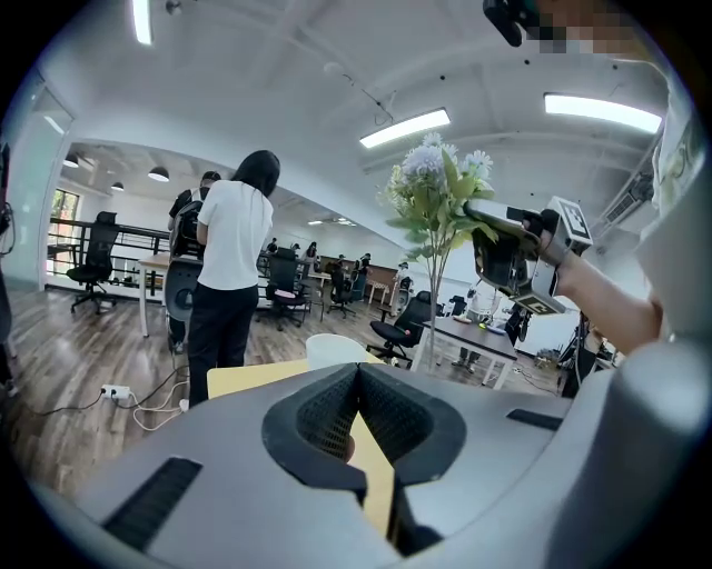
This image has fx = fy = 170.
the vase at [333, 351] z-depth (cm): 36.3
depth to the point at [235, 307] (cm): 74.7
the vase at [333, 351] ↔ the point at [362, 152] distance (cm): 409.6
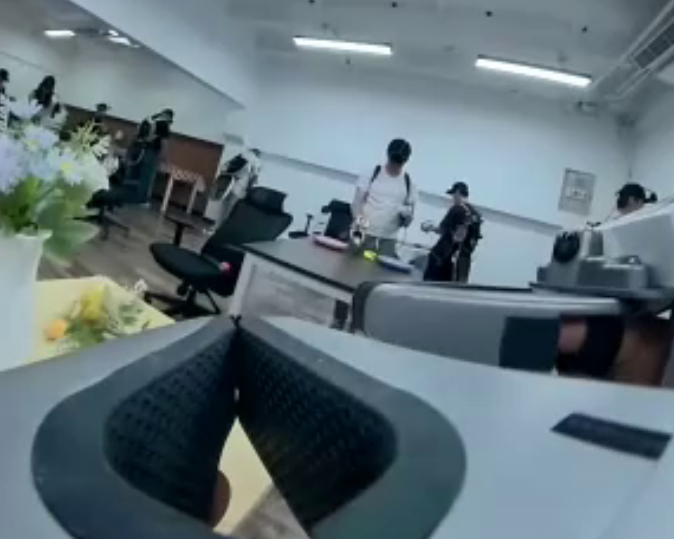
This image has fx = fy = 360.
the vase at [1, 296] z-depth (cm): 31.6
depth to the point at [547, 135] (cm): 571.8
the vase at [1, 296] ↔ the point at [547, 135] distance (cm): 705.8
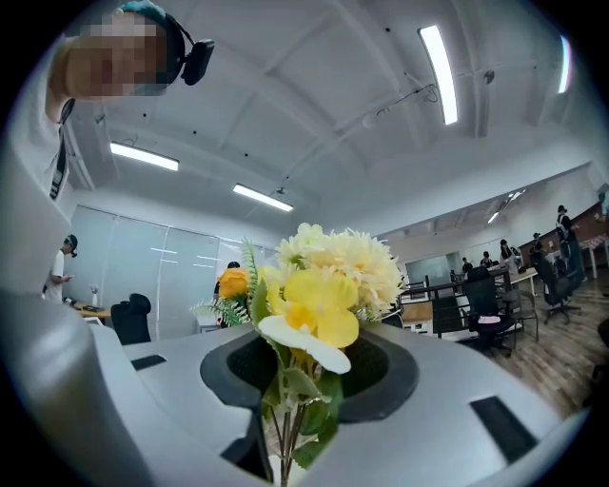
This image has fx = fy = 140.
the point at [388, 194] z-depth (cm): 299.9
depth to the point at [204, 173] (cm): 268.5
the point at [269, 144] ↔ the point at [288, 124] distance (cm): 58.4
